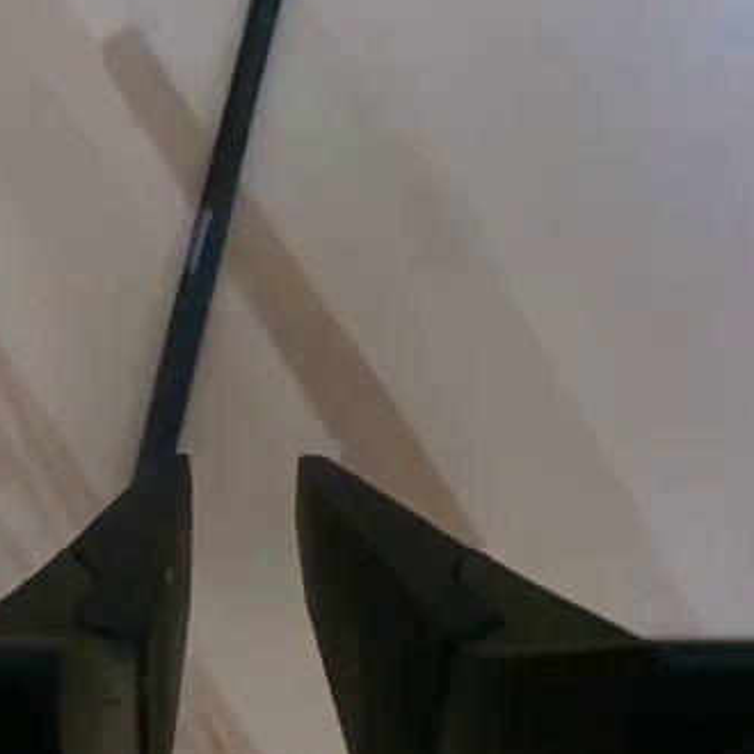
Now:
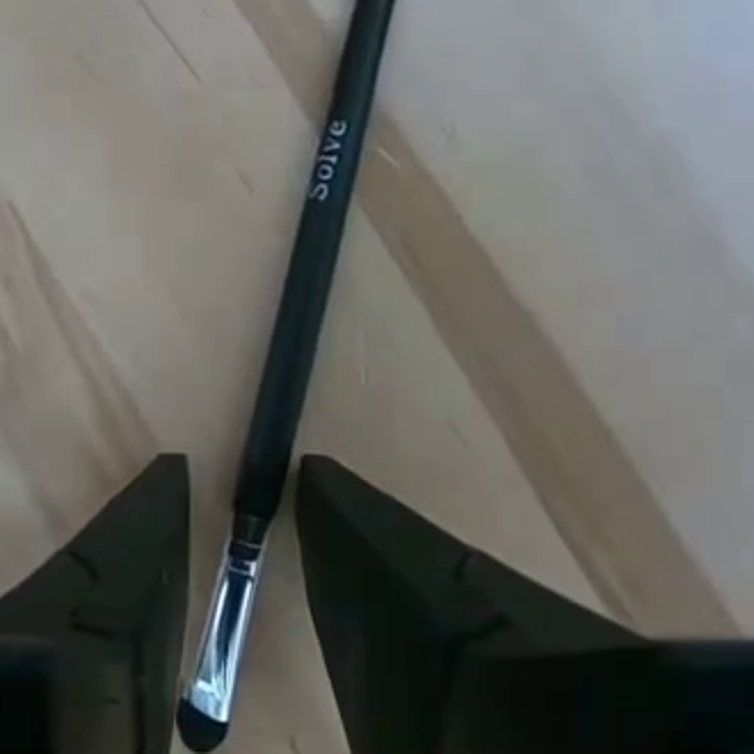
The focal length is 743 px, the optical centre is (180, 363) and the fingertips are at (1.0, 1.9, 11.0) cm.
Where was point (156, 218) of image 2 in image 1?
[69, 282]
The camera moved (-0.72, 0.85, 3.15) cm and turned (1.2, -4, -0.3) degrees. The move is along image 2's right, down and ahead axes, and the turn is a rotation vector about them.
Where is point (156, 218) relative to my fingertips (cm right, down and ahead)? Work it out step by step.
Match in image 1: (69, 282)
Lens distortion: small
Without the rotation = (69, 282) rotated by (-1.2, 4, 0.3) degrees = (122, 298)
Shift in y = 298 - 218 = 80 px
Pixels from centre = 298 - 363 = -65 px
Depth = (focal length * move down - pixels from centre * move ahead) / shift = (743 * 0.85 - (-65) * 3.15) / 80 = (631.55 - (-204.75)) / 80 = 836.3 / 80 = 10.5 cm
Right of the camera = (x - centre x) * depth / focal length = (156 - 180) * 10.5 / 743 = -0.3 cm
Down from the camera = (y - centre y) * depth / focal length = (218 - 363) * 10.5 / 743 = -2.0 cm
From the fingertips = (right, down, depth) - fingertips = (-0.3, -2.0, 10.5) - (1.0, 1.9, 11.0) = (-1.3, -3.9, -0.5) cm
Would closing now pinch that exact spot? no
